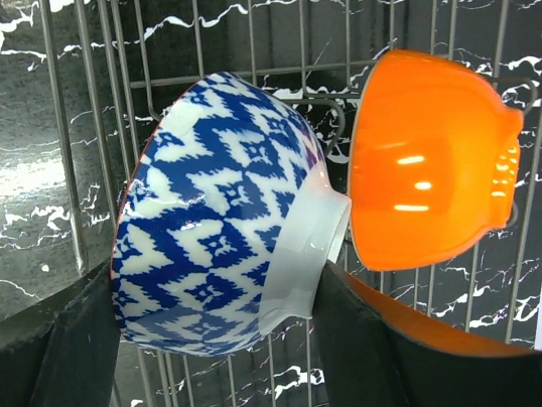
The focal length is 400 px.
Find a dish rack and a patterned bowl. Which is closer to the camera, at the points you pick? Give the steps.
Dish rack: pixel (146, 81), depth ≈ 23.1 cm
Patterned bowl: pixel (232, 223), depth ≈ 10.9 cm
Compare the depths: 10.9 < 23.1
Answer: patterned bowl
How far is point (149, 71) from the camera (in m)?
0.230
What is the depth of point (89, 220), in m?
0.244
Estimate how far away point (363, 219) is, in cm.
17.9
